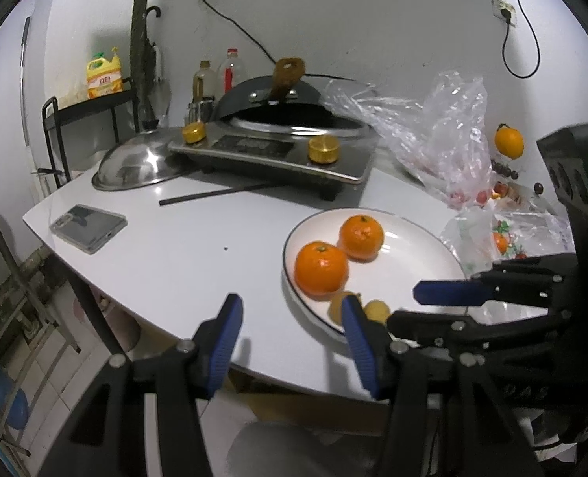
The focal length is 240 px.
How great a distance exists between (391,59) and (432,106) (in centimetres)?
35.1

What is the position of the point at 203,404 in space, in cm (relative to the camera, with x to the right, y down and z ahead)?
(-31.6, 58.6, 66.0)

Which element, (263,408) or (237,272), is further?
(263,408)

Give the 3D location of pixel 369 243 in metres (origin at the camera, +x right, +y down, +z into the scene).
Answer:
(0.070, 0.004, 0.217)

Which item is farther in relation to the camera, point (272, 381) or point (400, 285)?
point (400, 285)

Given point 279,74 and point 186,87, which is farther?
point 186,87

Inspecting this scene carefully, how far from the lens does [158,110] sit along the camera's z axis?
2.521 feet

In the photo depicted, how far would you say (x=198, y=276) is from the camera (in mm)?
214

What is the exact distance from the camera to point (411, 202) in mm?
378

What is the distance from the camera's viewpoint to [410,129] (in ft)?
1.405

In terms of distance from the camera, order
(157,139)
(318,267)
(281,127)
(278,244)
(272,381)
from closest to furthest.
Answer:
1. (272,381)
2. (318,267)
3. (278,244)
4. (281,127)
5. (157,139)

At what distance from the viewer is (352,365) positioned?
0.154 m

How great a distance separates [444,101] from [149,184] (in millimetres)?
542

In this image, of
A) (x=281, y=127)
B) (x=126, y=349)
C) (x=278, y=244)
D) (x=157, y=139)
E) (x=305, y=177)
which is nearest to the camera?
(x=278, y=244)

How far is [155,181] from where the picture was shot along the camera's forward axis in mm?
379

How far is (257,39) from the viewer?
57.4cm

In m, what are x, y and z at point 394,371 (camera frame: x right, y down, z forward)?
(0.034, 0.045, 0.068)

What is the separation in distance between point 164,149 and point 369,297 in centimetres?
45.6

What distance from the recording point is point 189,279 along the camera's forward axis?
0.210 m

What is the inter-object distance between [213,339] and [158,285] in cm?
15.1

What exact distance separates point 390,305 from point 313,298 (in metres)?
0.069

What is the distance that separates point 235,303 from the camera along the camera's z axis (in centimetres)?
11.1

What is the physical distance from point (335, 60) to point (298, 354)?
74.2cm
